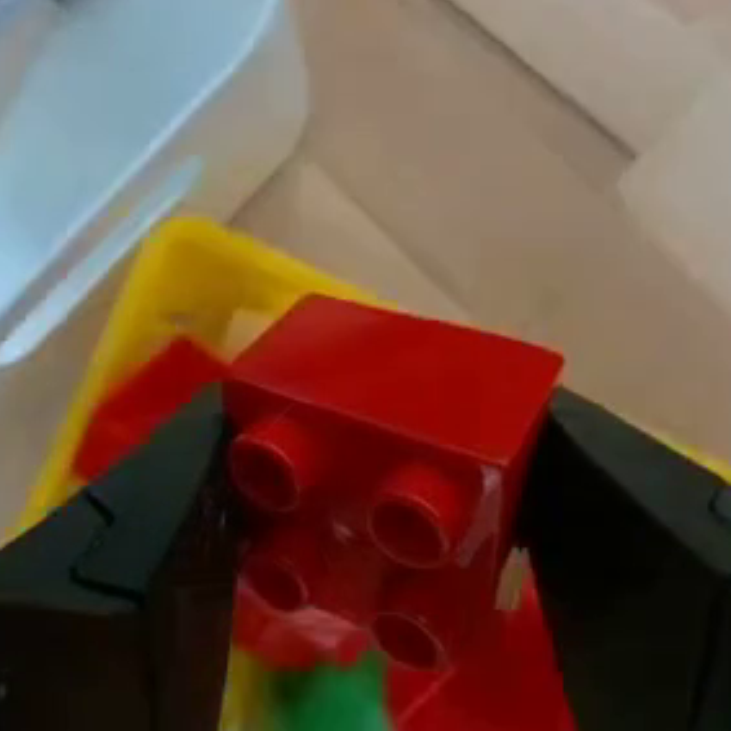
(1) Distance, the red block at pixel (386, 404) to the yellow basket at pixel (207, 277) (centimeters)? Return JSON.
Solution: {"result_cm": 8.7}
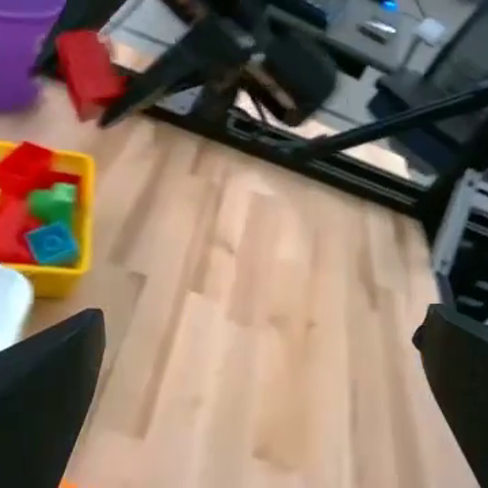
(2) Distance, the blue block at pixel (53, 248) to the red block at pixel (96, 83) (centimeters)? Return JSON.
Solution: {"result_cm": 19.0}
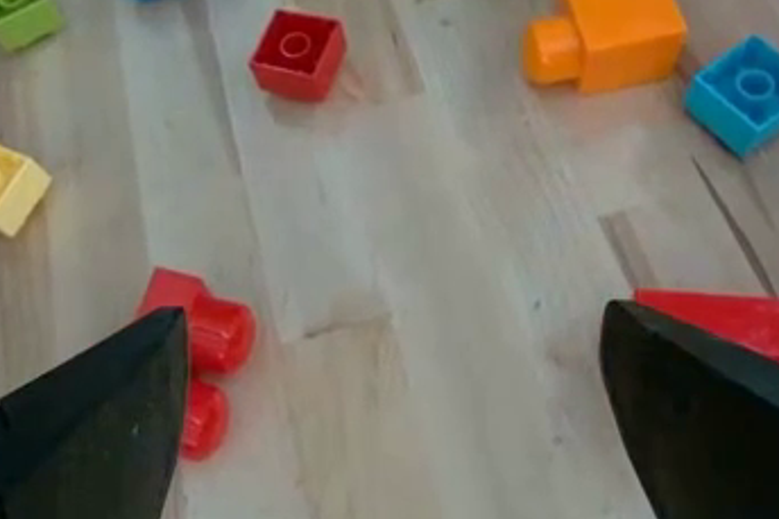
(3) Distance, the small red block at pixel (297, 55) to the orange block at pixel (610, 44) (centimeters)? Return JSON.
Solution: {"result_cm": 12.7}
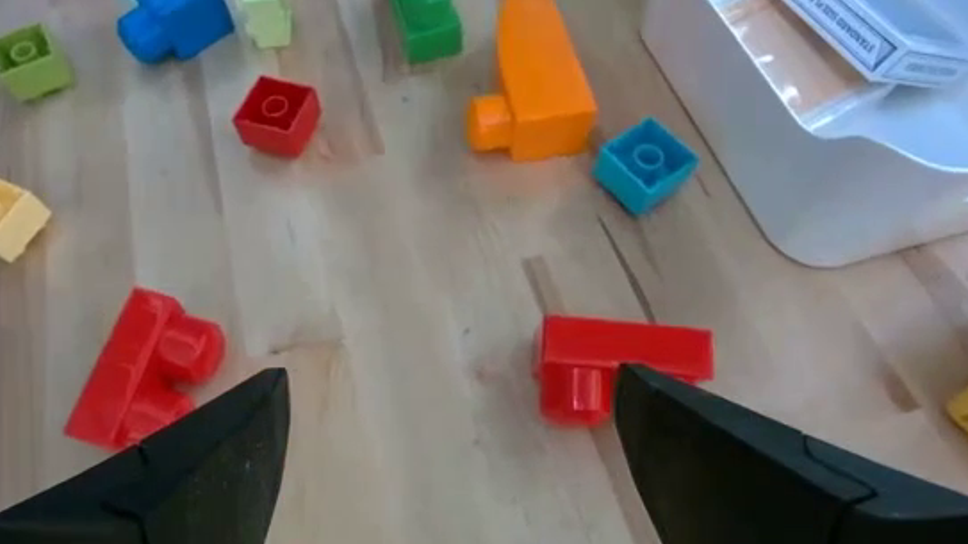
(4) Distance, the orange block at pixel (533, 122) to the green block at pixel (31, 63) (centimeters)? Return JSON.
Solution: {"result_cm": 27.0}
